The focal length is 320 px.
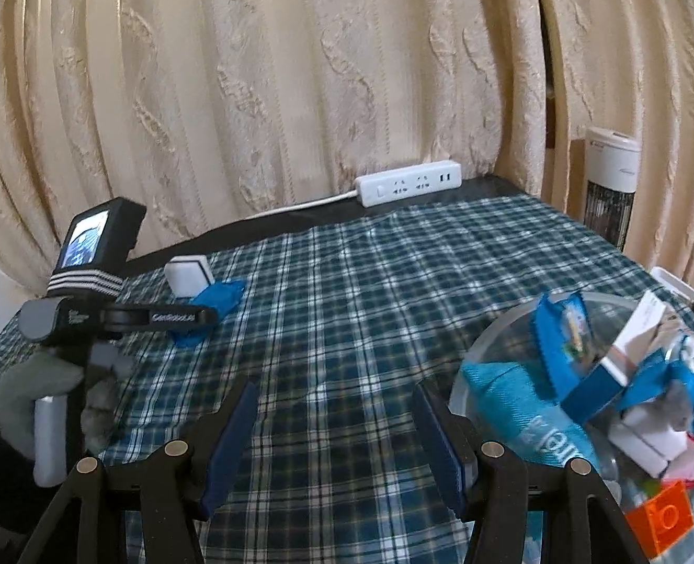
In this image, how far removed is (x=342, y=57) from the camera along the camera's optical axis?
1.337 feet

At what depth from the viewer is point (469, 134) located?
0.502 metres

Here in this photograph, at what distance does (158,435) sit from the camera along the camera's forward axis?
0.662 ft

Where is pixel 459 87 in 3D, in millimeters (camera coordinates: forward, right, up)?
(449, 192, 329)

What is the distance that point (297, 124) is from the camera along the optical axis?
463 mm

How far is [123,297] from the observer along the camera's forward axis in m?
0.417

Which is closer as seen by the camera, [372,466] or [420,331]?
[372,466]

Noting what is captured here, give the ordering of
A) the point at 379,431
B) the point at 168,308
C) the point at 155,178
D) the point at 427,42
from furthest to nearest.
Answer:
the point at 155,178, the point at 427,42, the point at 168,308, the point at 379,431

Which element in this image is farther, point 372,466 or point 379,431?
point 379,431

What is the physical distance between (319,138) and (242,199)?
0.165 meters

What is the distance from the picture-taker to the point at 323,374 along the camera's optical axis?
0.767ft

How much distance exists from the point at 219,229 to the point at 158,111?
0.240 metres

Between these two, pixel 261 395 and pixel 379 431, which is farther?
pixel 261 395

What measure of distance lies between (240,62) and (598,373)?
52.9cm

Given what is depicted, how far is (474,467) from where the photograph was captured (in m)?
0.066

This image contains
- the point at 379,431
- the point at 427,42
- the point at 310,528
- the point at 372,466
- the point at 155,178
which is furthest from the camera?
the point at 155,178

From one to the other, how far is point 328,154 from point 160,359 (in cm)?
39.4

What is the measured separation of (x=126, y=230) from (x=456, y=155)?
0.521 metres

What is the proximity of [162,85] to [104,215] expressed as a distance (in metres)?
0.334

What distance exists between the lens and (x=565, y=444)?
0.356 ft

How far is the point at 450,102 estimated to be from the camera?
1.464ft

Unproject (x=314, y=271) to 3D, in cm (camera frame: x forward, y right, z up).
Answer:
(36.7, -3.7, 1.2)

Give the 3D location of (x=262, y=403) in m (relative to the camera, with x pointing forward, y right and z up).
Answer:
(0.221, -0.062, -0.089)
